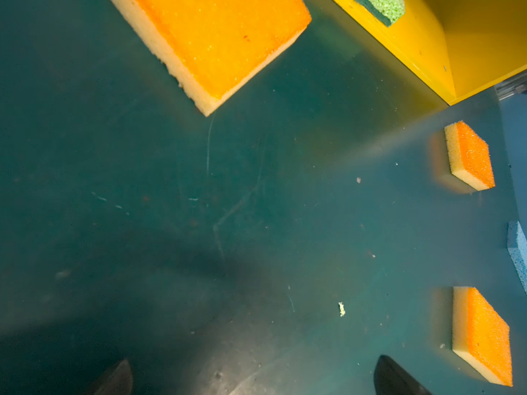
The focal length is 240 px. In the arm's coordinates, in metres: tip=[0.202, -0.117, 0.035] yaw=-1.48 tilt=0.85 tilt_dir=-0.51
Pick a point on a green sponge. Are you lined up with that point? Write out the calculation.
Green sponge: at (384, 2)
Where the gripper would land, going straight down: (217, 351)
Error right in the picture ≈ 0.154 m
Error up in the picture ≈ 0.274 m
Picture right, in the arm's axes = (cos(yaw), sin(yaw)) = (cos(-1.48), sin(-1.48)) = (0.091, -0.996)
Picture up, in the arm's axes = (-sin(yaw), cos(yaw)) = (0.996, 0.091)
Move = error right × picture right + error up × picture up = 0.154 × (0.091, -0.996) + 0.274 × (0.996, 0.091) = (0.287, -0.128) m
New position = tip + move = (0.202, -0.117) + (0.287, -0.128) = (0.489, -0.245) m
Length of the move = √(0.287² + (-0.128)²) = 0.314 m
Lined up (within 0.02 m)? 0.314 ≥ 0.02, so no
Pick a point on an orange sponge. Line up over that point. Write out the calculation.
Orange sponge: at (480, 329)
Where the gripper would land, going straight down: (217, 351)
Error right in the picture ≈ 0.301 m
Error up in the picture ≈ -0.018 m (measured in the arm's xy plane; from this camera angle, the point appears above the landing spot)
Picture right, in the arm's axes = (cos(yaw), sin(yaw)) = (cos(-1.48), sin(-1.48)) = (0.091, -0.996)
Picture up, in the arm's axes = (-sin(yaw), cos(yaw)) = (0.996, 0.091)
Move = error right × picture right + error up × picture up = 0.301 × (0.091, -0.996) + (-0.018) × (0.996, 0.091) = (0.009, -0.301) m
New position = tip + move = (0.202, -0.117) + (0.009, -0.301) = (0.211, -0.418) m
Length of the move = √(0.009² + (-0.301)²) = 0.301 m
Lined up before the move (within 0.02 m)? 0.301 ≥ 0.02, so no
